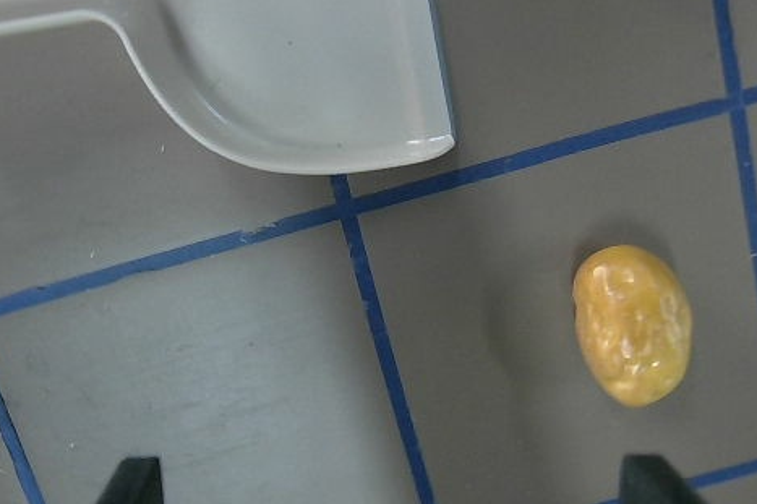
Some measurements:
**Question:** Say the move that gets the fingers lined up with the beige dustpan @ (289, 36). Measure in inches. Leave out the unit. Use signs: + is right and up.
**Answer:** -1.8, 4.9

**Question:** Give me the range from the camera to the beige dustpan @ (289, 36). Measure in inches. Leave out the unit.
**Answer:** 16.9

